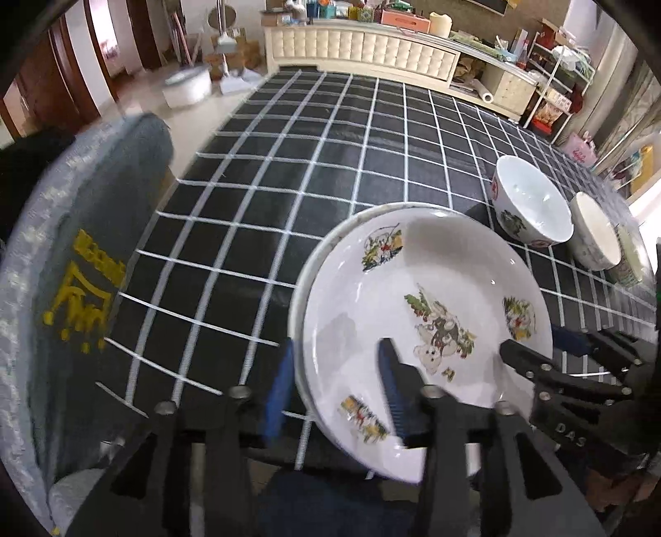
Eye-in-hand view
**Question:** Guess how far the surface at (521,226) is from the lens.
[1] 18.4 cm
[2] 6.2 cm
[3] 10.7 cm
[4] 3.6 cm
**Answer:** [1] 18.4 cm

**Question:** Of the two, the surface at (356,333) and the surface at (543,281), which is closest to the camera?
[1] the surface at (543,281)
[2] the surface at (356,333)
**Answer:** [2] the surface at (356,333)

**Question:** Check whether the surface at (533,150) lies at a greater depth than the surface at (124,342).
[1] Yes
[2] No
**Answer:** [1] Yes

**Question:** Roughly how far is the surface at (124,342) from the surface at (436,181) in the actual scene?
[1] 21.0 cm
[2] 35.4 cm
**Answer:** [2] 35.4 cm

**Question:** Find out if the surface at (436,181) is farther than 15 cm from the camera
[1] Yes
[2] No
**Answer:** [1] Yes

